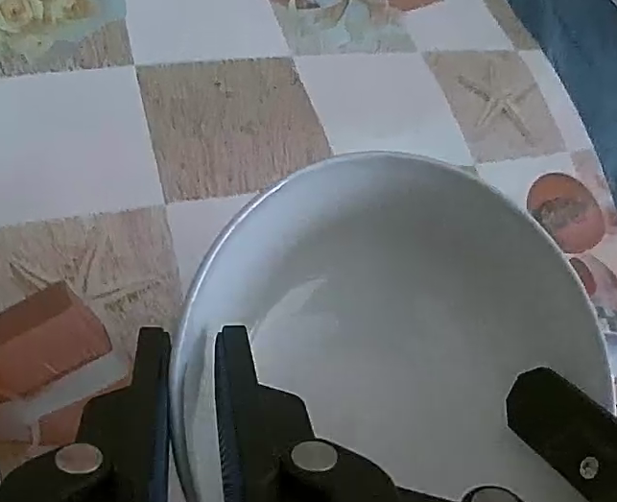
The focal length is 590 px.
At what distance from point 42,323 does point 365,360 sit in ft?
0.316

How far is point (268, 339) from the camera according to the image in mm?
149

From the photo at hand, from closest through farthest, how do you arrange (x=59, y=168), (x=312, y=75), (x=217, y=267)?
(x=217, y=267), (x=59, y=168), (x=312, y=75)

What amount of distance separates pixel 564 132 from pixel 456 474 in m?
0.193

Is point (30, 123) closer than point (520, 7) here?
Yes

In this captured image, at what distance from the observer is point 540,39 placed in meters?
0.302

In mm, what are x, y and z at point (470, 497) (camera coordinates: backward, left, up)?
(-77, -24, -35)

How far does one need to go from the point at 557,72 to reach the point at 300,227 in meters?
0.226

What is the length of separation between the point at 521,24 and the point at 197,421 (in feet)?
0.932

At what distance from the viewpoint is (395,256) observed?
15.8cm

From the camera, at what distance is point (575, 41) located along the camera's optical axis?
12.50 inches

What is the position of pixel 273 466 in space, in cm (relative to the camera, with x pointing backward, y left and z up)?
(-8.5, 0.4, -3.3)

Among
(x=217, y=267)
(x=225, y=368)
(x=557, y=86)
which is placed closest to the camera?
(x=225, y=368)

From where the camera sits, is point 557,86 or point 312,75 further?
point 557,86

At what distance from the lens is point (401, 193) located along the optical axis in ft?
0.500

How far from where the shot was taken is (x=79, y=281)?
0.175 meters

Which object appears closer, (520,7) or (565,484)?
(565,484)

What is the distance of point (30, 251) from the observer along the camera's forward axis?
0.173 metres

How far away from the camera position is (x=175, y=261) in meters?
0.188

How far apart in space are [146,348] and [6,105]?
0.430 feet

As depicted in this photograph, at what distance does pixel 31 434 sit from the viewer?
15.3cm

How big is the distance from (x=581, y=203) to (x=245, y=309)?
19.5cm

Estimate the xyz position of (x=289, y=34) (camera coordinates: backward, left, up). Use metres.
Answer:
(-0.243, 0.006, 0.093)
